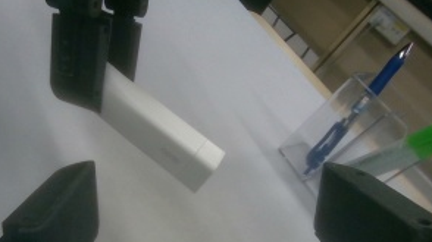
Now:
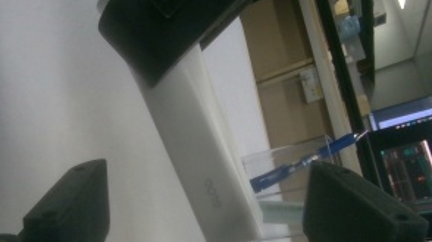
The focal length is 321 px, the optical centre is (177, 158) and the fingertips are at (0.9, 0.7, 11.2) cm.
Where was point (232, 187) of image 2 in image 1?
[182, 148]
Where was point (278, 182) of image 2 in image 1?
[338, 143]
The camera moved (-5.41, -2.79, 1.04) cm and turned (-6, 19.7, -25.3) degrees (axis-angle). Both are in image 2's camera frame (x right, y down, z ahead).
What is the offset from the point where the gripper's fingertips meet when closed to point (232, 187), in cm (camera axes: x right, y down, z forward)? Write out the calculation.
Same point in image 1: (182, 148)
Lens distortion: small
Without the rotation = (182, 148) rotated by (6, -19.7, 25.3) degrees = (83, 92)
Parallax in x = 83 - 232 = -149 px
Pixels from centre = 83 - 177 = -94 px
Depth = (focal length × move right - pixels from centre × move ahead) / parallax = (321 × (-5.41) - (-94) × 1.04) / (-149) = (-1736.61 - (-97.76)) / (-149) = -1638.85 / (-149) = 11.0 cm
Right of the camera = (x - centre x) × depth / focal length = (232 - 177) × 11.0 / 321 = 1.9 cm
Down from the camera = (y - centre y) × depth / focal length = (187 - 158) × 11.0 / 321 = 1.0 cm
From the fingertips = (right, down, depth) - fingertips = (1.9, 1.0, 11.0) - (0.9, 0.7, 11.2) = (1.0, 0.3, -0.2) cm
Between the fingers? yes
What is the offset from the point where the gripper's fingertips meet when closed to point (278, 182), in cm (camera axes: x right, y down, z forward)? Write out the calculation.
Same point in image 1: (338, 143)
Lens distortion: small
Without the rotation = (338, 143) rotated by (6, -19.7, 25.3) degrees = (218, 154)
Parallax in x = 218 - 278 = -60 px
Pixels from centre = 218 - 177 = 41 px
Depth = (focal length × move right - pixels from centre × move ahead) / parallax = (321 × (-5.41) - 41 × 1.04) / (-60) = (-1736.61 - 42.64) / (-60) = -1779.25 / (-60) = 29.7 cm
Right of the camera = (x - centre x) × depth / focal length = (278 - 177) × 29.7 / 321 = 9.3 cm
Down from the camera = (y - centre y) × depth / focal length = (182 - 158) × 29.7 / 321 = 2.2 cm
From the fingertips = (right, down, depth) - fingertips = (9.3, 2.2, 29.7) - (0.9, 0.7, 11.2) = (8.4, 1.5, 18.5) cm
Between the fingers? no
